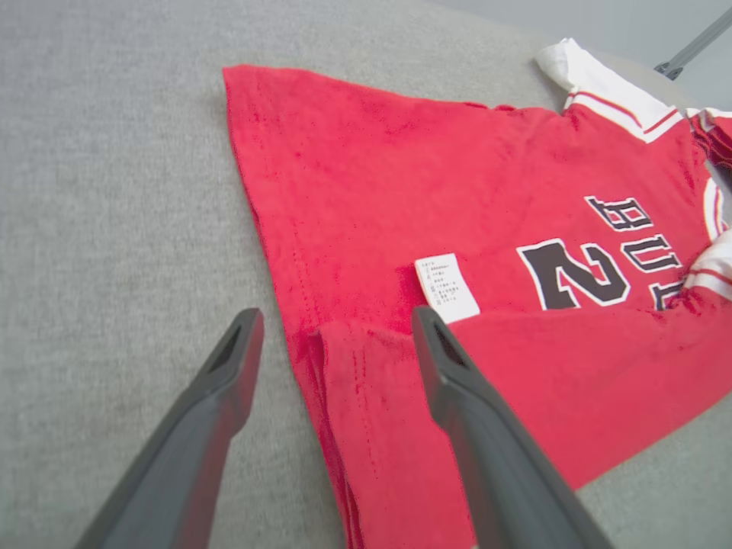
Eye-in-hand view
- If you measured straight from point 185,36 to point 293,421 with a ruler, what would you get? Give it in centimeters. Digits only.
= 21.6
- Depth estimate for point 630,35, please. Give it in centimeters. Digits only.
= 88.8
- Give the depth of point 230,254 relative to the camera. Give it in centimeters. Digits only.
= 15.5
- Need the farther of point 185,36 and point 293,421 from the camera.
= point 185,36
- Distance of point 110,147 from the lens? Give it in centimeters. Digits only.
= 15.8
